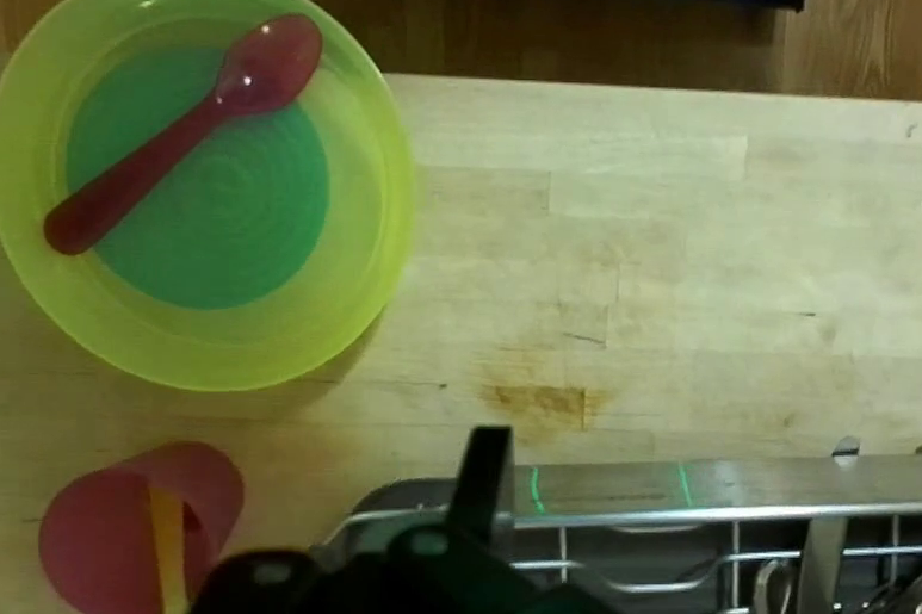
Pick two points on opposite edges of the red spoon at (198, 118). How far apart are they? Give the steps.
Actual span ~ 15.5 cm
Edge pixels: (44, 230), (319, 31)
Apparent span = sqrt((319 - 44)**2 + (230 - 31)**2) = 339 px
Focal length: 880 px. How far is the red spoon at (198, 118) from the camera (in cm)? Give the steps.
Depth = focal length * actual span / apparent span = 880 * 15.5 / 339 = 40.2 cm
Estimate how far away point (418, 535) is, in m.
0.115
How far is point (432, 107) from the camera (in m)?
0.437
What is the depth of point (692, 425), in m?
0.485
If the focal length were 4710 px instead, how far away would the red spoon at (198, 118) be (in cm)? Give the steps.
Depth = focal length * actual span / apparent span = 4710 * 15.5 / 339 = 215.4 cm
